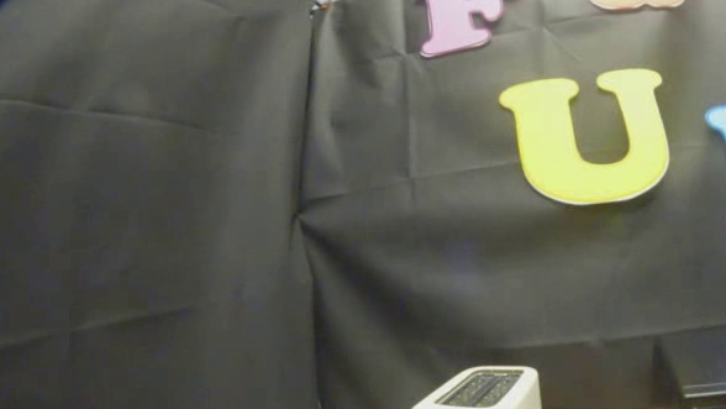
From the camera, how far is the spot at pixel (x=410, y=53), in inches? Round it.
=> around 41 in
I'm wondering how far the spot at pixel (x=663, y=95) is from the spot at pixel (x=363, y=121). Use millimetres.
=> around 734 mm
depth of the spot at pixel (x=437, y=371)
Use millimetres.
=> around 806 mm
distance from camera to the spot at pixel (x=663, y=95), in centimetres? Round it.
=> around 65 cm
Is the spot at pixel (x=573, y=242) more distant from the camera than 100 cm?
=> no
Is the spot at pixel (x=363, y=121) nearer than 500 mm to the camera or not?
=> no
